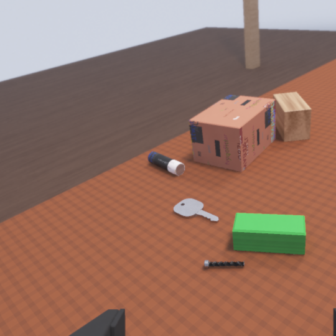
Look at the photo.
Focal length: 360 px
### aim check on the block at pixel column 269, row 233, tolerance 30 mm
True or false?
false

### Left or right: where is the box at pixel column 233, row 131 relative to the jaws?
right

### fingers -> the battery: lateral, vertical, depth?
left: 53 mm / up: 69 mm / forward: 241 mm

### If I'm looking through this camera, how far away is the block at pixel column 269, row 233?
approx. 262 mm

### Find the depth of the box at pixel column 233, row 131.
approx. 362 mm

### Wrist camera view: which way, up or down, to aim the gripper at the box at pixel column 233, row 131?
up

